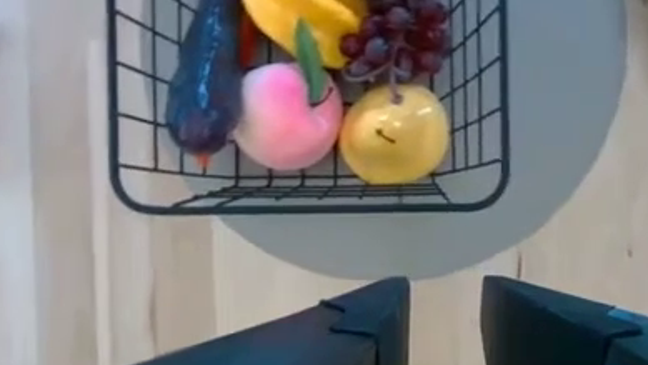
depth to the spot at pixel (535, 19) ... 407 millimeters
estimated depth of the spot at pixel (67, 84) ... 460 millimeters
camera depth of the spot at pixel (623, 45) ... 398 millimeters
